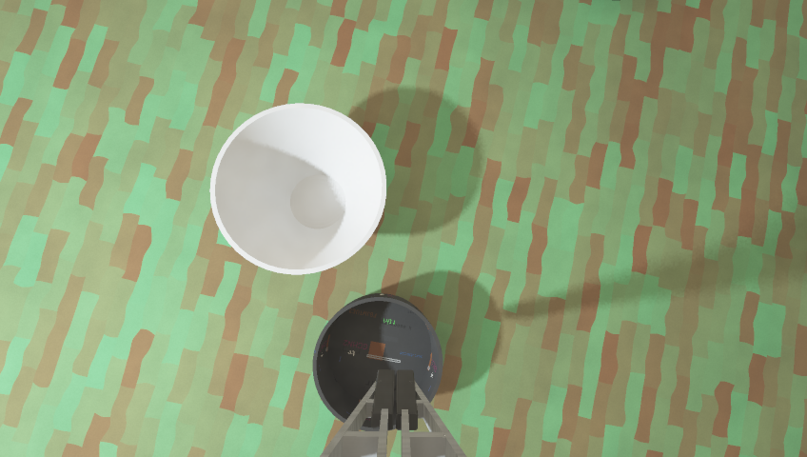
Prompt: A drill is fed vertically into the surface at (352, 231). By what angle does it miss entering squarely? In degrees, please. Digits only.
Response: 60

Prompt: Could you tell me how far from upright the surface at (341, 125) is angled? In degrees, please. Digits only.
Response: 28

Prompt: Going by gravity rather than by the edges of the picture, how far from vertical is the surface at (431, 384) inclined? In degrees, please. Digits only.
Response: 3

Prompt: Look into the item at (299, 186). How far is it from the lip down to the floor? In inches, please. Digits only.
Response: 1.8

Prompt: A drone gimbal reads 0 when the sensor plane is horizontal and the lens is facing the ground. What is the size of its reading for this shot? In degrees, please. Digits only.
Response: 6

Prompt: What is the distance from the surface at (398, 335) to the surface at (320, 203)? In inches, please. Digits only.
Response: 4.2

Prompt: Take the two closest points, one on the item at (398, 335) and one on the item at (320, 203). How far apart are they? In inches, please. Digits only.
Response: 1.1

